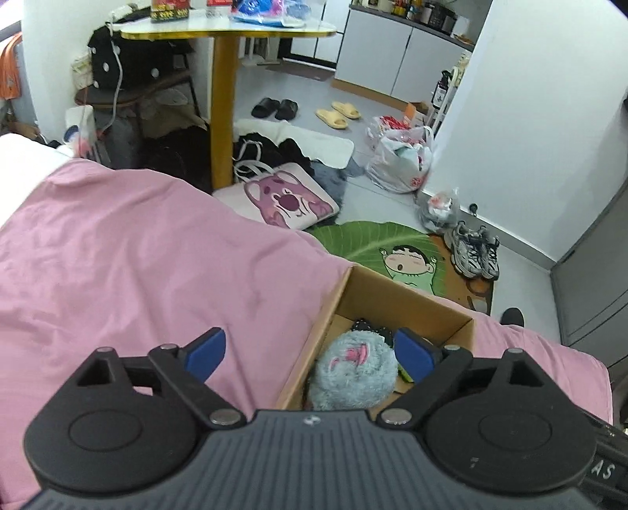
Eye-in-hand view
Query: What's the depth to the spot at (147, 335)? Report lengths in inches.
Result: 12.0 in
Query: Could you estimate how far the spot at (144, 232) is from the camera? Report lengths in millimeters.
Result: 388 mm
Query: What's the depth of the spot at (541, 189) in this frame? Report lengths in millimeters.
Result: 1006 mm
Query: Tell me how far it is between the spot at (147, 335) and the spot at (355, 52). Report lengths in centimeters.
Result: 236.5 cm
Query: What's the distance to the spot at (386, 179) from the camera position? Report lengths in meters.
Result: 1.297 m
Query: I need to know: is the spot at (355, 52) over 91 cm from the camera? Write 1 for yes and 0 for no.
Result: 1
